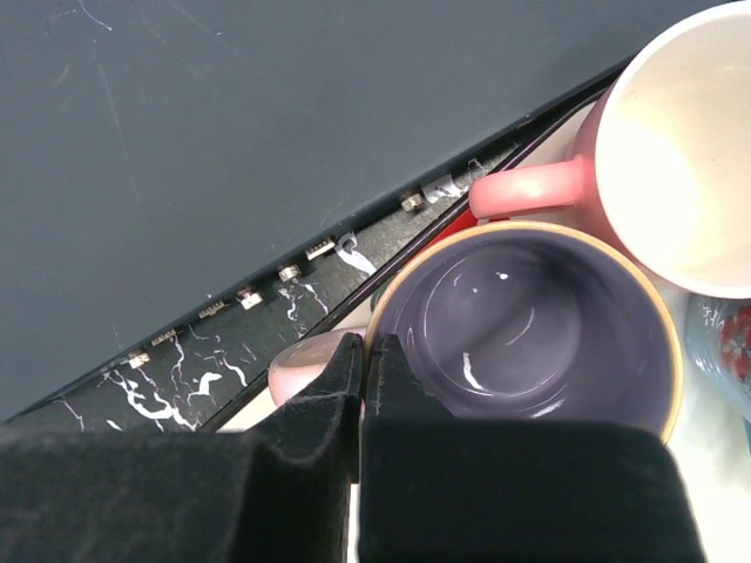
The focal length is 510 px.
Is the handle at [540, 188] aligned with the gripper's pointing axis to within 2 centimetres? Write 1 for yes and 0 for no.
0
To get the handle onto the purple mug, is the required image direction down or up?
down
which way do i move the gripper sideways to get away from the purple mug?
left
